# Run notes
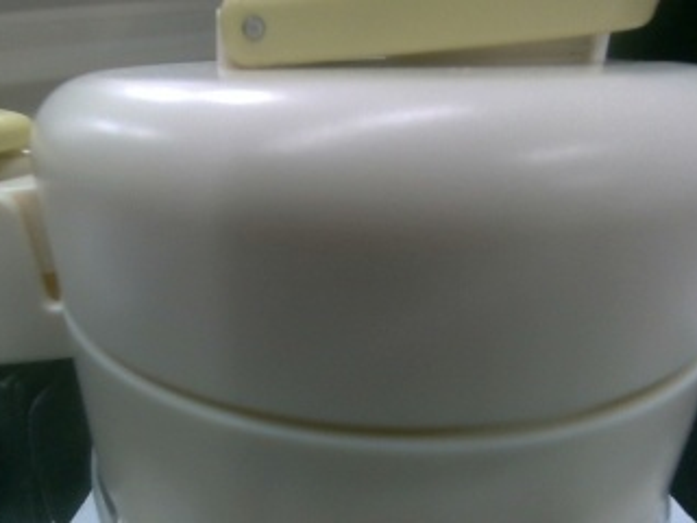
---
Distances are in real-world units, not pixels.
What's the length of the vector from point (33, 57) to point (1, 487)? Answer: about 134.8 centimetres
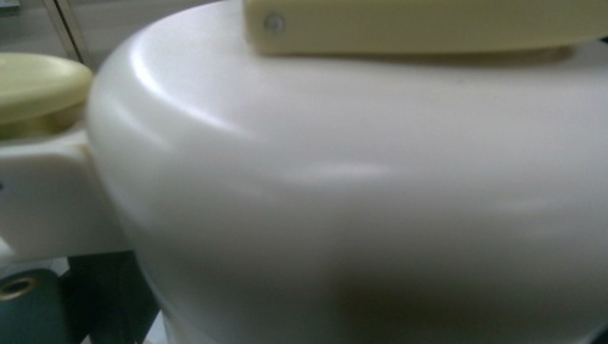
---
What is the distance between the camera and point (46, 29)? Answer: about 100.0 centimetres
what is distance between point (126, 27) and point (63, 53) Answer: about 23.0 centimetres
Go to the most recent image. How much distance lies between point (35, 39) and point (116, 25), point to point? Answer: about 25.0 centimetres
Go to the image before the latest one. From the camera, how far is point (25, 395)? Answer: about 5.9 centimetres
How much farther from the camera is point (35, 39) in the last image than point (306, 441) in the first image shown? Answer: 93.9 centimetres
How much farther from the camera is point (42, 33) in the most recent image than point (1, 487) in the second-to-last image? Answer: 93.6 centimetres
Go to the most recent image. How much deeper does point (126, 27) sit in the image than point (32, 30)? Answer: about 17.1 centimetres
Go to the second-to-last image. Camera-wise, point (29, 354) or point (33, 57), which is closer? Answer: point (29, 354)
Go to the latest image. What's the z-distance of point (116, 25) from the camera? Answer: about 112.3 centimetres
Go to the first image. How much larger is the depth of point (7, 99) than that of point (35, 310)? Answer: about 101.2 centimetres
